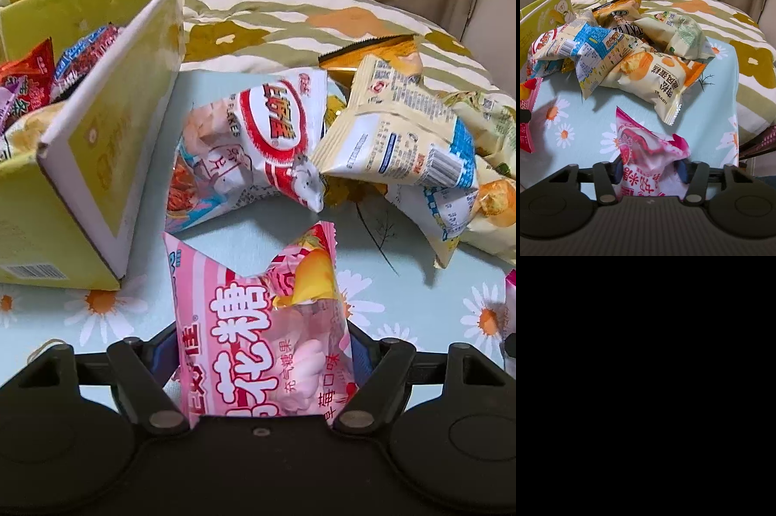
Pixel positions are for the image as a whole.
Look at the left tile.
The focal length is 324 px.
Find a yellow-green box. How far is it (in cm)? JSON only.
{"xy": [8, 213], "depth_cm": 11.0}
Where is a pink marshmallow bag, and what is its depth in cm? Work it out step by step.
Position in the image: (255, 321)
Edges: (178, 336), (346, 318)
Size in the image = sqrt((346 - 178)^2 + (336 - 318)^2) = 169 px
Real size: about 6.7 cm
Distance = focal length * real size / size in the image = 324 * 6.7 / 169 = 12.8 cm
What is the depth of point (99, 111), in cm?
12.3
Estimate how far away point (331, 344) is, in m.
0.118
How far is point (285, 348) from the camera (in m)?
0.115
